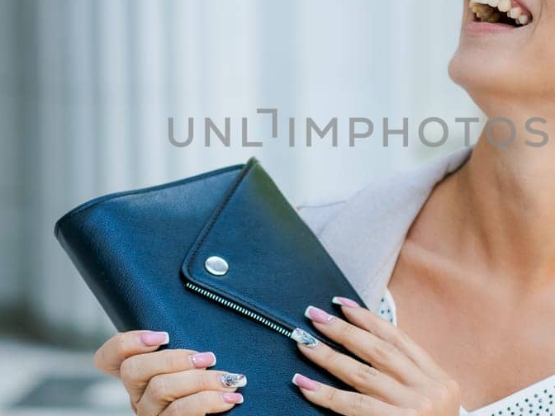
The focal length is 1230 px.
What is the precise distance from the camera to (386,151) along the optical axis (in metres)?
6.07

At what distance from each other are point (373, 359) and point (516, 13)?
46 cm

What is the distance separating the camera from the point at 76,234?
1.32m

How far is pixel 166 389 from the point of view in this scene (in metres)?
1.26

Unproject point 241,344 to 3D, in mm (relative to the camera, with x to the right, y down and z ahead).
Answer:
(-38, 145, 1325)

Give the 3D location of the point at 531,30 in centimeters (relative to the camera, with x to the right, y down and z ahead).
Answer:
(30, -21, 145)

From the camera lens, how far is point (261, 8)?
18.3 feet

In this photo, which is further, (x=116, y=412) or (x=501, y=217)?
(x=116, y=412)

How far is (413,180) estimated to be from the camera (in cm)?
172

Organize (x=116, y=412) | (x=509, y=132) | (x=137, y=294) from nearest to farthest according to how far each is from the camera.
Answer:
(x=137, y=294), (x=509, y=132), (x=116, y=412)

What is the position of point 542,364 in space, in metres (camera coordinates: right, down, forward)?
(0.33, 0.19, 1.52)

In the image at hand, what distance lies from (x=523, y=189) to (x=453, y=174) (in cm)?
20

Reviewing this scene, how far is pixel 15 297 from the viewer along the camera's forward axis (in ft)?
20.5

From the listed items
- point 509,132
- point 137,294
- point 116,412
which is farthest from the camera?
point 116,412

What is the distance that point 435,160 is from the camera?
179cm

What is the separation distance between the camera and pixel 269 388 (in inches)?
51.3

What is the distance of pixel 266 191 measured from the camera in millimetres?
1461

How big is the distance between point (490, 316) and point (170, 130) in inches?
156

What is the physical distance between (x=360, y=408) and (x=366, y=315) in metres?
0.12

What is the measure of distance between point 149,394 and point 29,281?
4976mm

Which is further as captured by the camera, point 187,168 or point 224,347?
point 187,168

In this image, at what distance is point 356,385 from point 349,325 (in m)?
0.07

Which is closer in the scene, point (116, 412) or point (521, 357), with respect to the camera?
point (521, 357)
